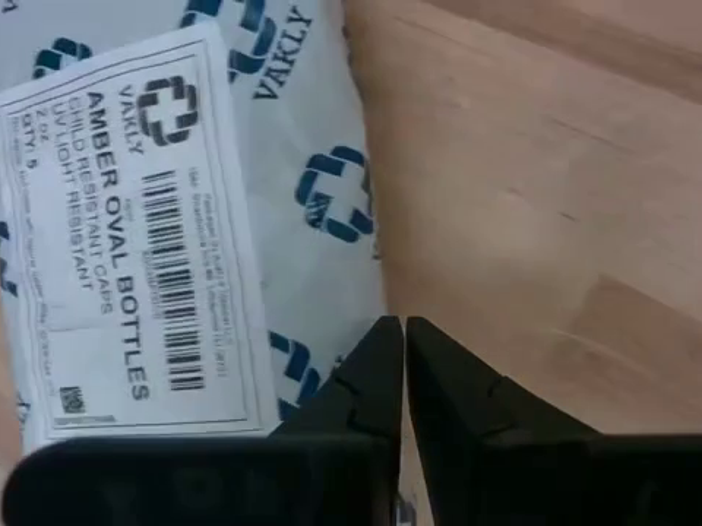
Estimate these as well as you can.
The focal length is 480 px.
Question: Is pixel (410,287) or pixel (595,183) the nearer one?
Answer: pixel (595,183)

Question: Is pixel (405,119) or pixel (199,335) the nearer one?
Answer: pixel (199,335)

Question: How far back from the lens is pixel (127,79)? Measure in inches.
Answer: 4.5 in

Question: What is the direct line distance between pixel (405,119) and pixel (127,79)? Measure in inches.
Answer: 2.8 in

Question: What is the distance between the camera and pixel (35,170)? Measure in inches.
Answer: 4.9 in

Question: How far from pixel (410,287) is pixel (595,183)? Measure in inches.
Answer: 2.1 in

